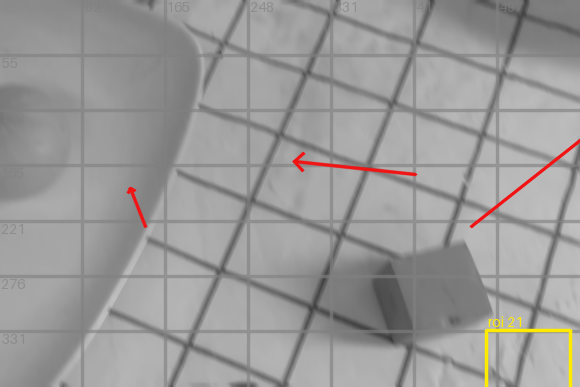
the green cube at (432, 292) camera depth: 28 centimeters.
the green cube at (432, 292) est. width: 5 centimeters.
